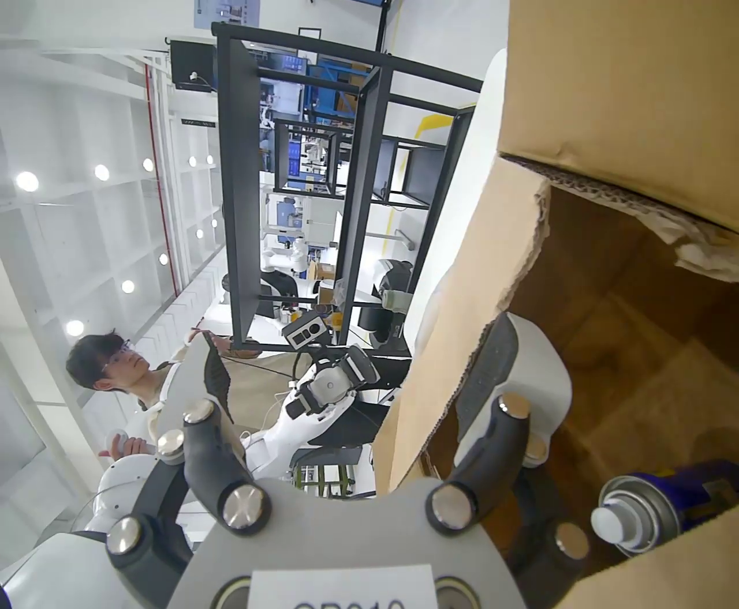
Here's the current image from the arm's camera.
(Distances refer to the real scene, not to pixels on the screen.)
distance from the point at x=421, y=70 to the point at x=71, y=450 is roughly 529 cm
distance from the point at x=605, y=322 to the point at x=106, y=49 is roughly 492 cm
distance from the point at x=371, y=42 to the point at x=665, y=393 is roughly 407 cm
